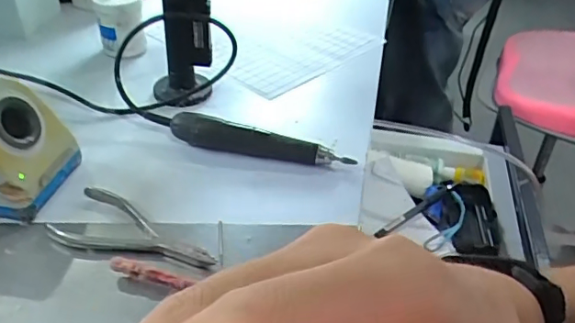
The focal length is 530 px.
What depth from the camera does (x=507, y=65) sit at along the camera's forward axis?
126.4cm

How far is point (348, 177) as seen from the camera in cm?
46.8

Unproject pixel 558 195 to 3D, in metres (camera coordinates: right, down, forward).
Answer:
(0.760, 0.097, 1.496)

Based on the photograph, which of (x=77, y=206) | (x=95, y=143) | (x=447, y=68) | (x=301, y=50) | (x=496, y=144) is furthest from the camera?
(x=447, y=68)

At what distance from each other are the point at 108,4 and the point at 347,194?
1.219ft

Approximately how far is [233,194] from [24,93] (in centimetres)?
18.5

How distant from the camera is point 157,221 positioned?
16.28 inches

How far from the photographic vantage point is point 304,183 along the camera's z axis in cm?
45.9

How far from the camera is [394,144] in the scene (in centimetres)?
75.2

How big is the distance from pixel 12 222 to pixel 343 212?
0.263 metres

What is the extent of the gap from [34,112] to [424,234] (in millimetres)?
420

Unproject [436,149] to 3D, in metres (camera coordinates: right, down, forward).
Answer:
(0.210, -0.017, 0.749)

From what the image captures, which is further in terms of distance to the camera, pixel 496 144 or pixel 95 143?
pixel 496 144

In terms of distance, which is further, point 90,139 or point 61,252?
point 90,139

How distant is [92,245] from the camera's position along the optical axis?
386 millimetres

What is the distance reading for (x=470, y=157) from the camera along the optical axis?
0.739 metres

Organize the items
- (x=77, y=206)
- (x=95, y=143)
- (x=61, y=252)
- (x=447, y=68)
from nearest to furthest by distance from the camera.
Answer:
(x=61, y=252)
(x=77, y=206)
(x=95, y=143)
(x=447, y=68)

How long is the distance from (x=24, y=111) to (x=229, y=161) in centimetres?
17.1

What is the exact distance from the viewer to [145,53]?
2.098 feet

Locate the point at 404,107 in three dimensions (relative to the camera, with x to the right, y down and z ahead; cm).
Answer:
(28.2, -12.9, 128.1)

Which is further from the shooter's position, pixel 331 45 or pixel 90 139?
pixel 331 45

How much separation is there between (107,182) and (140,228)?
0.073 m

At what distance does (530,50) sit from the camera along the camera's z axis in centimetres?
128.1
